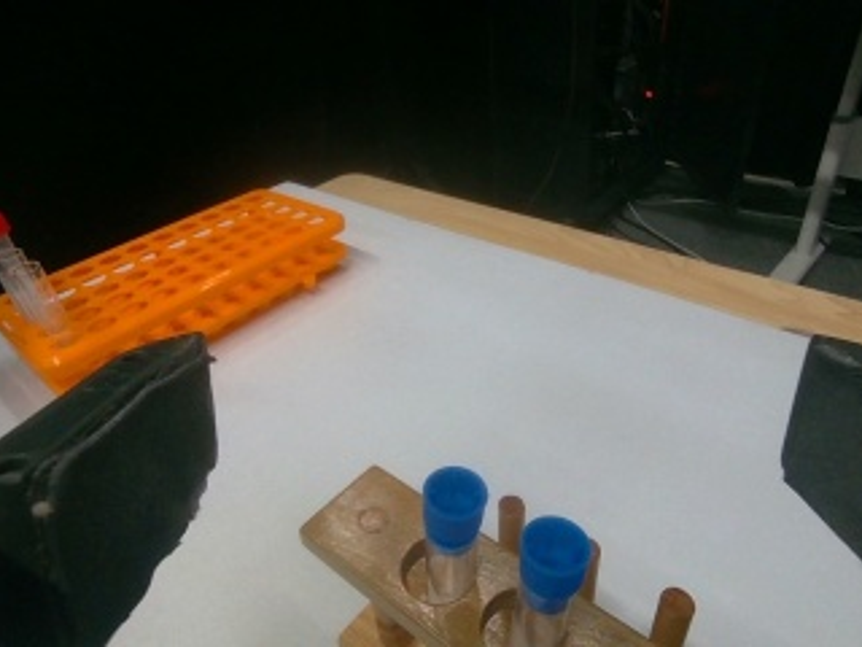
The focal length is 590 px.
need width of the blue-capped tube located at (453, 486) Just about 1.3cm.
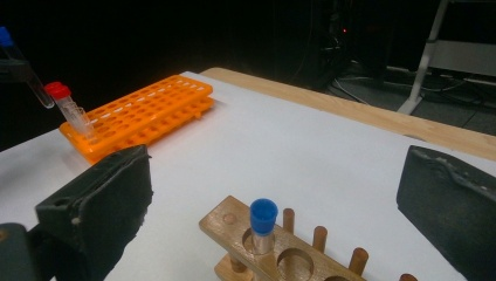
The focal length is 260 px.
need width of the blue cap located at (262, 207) Just about 1.4cm.
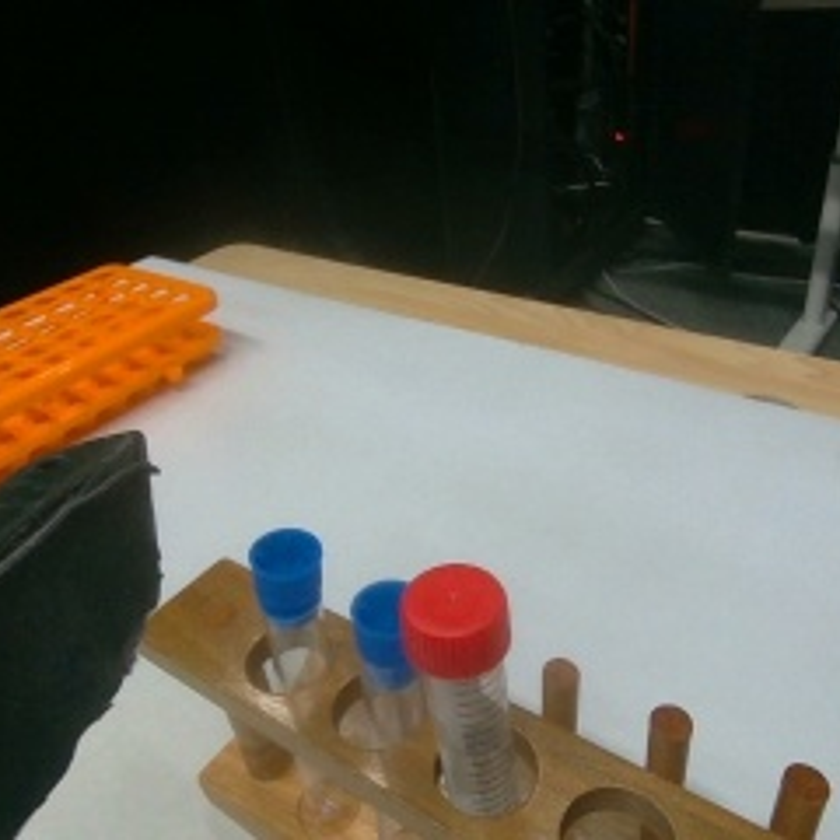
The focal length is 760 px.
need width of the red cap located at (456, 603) Just about 1.9cm.
